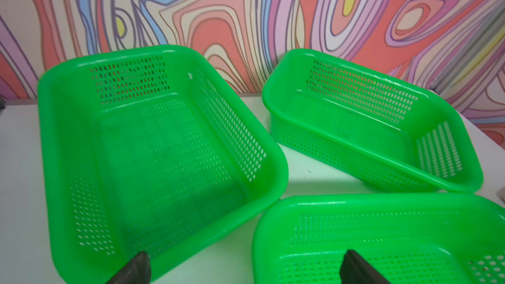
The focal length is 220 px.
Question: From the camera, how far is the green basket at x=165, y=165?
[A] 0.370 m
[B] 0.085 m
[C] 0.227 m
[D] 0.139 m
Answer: [A]

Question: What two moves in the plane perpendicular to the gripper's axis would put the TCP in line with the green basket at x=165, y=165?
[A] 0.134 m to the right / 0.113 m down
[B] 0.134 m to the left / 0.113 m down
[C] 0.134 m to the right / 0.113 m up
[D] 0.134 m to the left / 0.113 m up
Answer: [B]

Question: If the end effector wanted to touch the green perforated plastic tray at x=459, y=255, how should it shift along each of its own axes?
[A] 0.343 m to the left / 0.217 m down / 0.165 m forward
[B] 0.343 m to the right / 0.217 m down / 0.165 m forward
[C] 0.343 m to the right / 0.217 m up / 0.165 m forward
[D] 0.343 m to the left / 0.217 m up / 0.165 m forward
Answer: [B]

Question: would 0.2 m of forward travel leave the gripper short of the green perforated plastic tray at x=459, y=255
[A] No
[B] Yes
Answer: [A]

